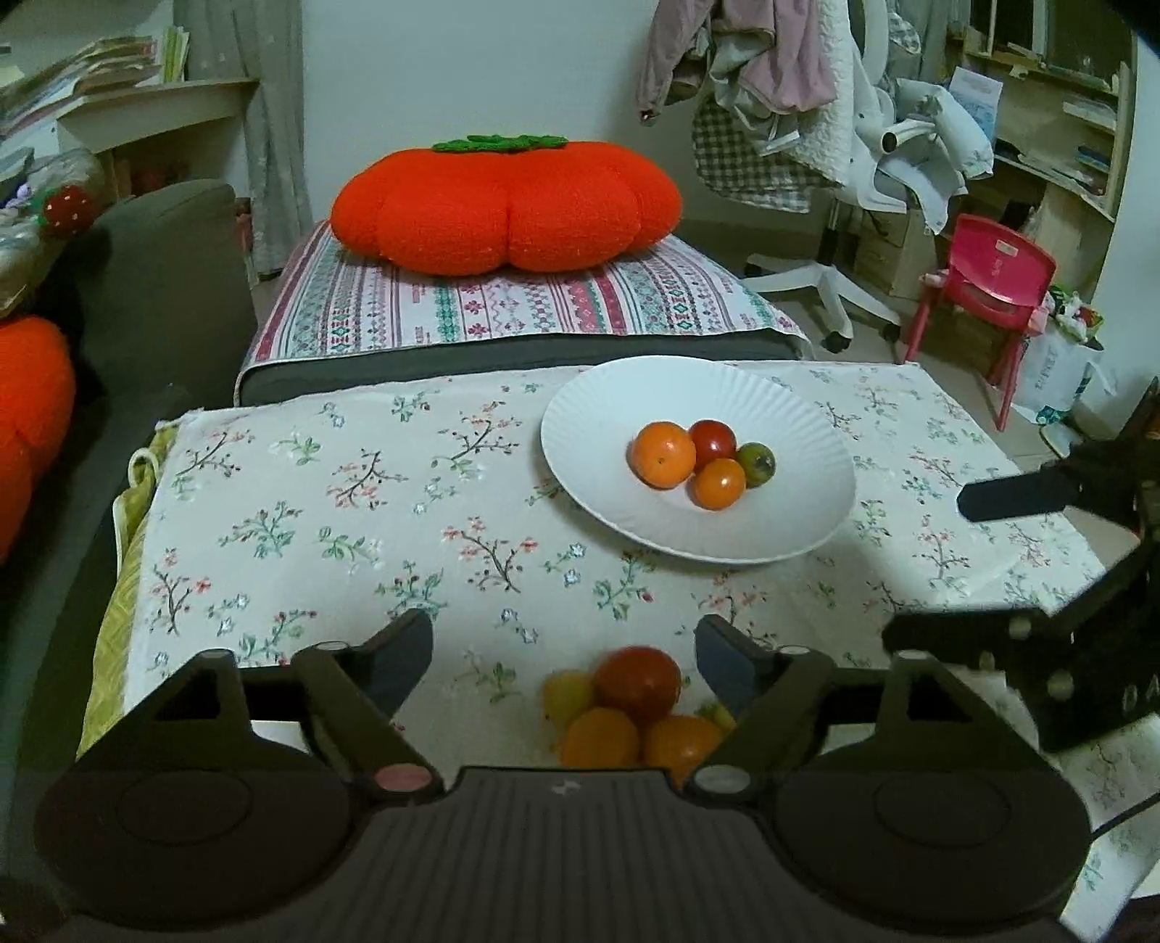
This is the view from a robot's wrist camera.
> The orange located at (662,456) or the big cushion located at (578,204): which is more compact in the real world?
(a) the big cushion
(b) the orange
b
> Suppose the tomato located at (638,679) doesn't move. Would the big cushion located at (578,204) have to travel farther from the camera or closer to the camera to reach it?
(a) closer
(b) farther
a
> Depth from the camera, the tomato located at (638,679) as reference: is the white plate located at (598,414) farther or closer?
(a) farther
(b) closer
a
> Which vertical direction in the image is the white plate located at (598,414) from the big cushion located at (578,204)? Pick up or down.
(a) up
(b) down
b
> The orange located at (662,456) needs to end up where the tomato located at (638,679) is; how far left/right, up/down and forward/back should it go by the camera's axes?
(a) left 1.1 inches, up 4.1 inches, back 4.2 inches
(b) left 1.1 inches, down 4.1 inches, back 4.2 inches
(c) right 1.1 inches, up 4.1 inches, back 4.2 inches
(d) right 1.1 inches, down 4.1 inches, back 4.2 inches
b
